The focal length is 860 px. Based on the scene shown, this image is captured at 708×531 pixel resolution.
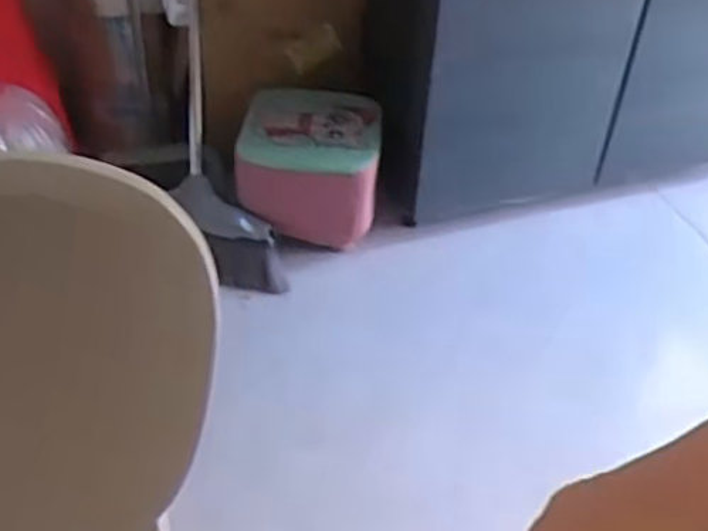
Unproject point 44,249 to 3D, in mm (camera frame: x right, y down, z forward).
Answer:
(-176, -9, 491)

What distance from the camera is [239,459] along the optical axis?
1381 millimetres

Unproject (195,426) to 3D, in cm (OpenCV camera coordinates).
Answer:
(-9.6, 9.8, 52.3)

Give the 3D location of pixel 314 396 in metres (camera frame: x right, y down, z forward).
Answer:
(-0.068, 0.224, 1.464)

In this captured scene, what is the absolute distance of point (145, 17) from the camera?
5.281 feet

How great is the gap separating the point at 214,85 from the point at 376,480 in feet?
2.874

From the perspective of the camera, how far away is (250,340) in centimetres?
148.0

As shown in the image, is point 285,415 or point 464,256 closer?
point 285,415

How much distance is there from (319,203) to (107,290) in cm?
103.5

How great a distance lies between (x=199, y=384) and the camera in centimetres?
51.4

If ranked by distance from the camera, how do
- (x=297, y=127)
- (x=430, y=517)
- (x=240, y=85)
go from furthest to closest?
(x=240, y=85) → (x=297, y=127) → (x=430, y=517)

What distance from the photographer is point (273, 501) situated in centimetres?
134.0

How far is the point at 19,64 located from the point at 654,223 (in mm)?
1223

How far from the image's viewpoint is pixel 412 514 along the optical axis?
1398 millimetres

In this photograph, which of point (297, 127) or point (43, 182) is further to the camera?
point (297, 127)

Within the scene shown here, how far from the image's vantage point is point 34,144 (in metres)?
1.420

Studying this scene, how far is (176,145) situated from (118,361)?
1203mm

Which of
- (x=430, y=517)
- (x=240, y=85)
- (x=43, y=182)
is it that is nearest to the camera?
(x=43, y=182)

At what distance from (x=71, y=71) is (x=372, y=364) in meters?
0.836

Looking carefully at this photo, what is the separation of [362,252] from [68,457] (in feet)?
3.475

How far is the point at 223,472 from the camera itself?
135.6 centimetres

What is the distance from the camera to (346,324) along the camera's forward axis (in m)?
1.518

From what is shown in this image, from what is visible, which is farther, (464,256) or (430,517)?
(464,256)
